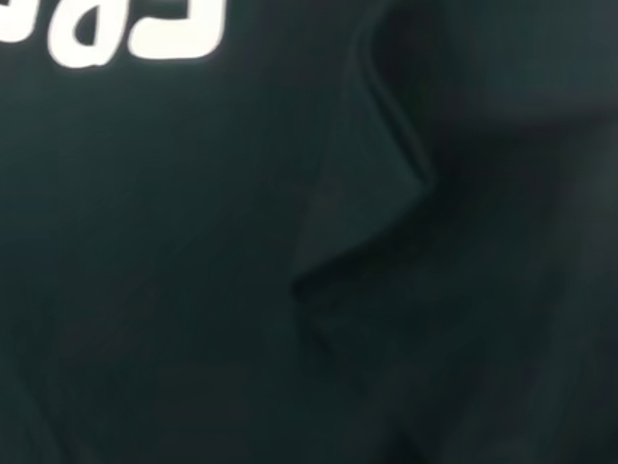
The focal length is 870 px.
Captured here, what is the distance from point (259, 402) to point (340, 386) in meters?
0.024

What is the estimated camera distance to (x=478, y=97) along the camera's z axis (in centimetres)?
23.5

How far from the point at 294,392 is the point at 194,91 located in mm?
101

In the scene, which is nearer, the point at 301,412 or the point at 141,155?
the point at 301,412

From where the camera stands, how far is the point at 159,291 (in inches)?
10.40

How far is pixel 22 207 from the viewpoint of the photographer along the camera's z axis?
29.3cm

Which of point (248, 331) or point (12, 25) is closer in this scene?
point (248, 331)

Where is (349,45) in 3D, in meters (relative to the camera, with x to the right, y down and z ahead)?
(0.012, -0.054, 0.256)

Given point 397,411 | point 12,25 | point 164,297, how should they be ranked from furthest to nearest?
point 12,25
point 164,297
point 397,411

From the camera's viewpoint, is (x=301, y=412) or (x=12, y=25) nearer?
(x=301, y=412)

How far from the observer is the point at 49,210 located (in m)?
0.288

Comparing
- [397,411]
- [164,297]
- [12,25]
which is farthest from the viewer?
[12,25]

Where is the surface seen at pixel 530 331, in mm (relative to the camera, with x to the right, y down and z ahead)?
(54, 25, 220)

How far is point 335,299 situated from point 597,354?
0.068 m

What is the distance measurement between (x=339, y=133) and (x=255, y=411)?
82mm

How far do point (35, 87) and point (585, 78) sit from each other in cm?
18.3

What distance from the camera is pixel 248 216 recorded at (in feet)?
0.848

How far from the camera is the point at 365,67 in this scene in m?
0.250

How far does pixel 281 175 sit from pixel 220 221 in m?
0.023

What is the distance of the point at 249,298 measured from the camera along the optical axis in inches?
9.93

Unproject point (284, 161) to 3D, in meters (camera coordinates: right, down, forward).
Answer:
(-0.007, -0.021, 0.257)

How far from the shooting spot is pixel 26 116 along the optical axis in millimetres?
302

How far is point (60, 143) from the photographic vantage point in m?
0.294
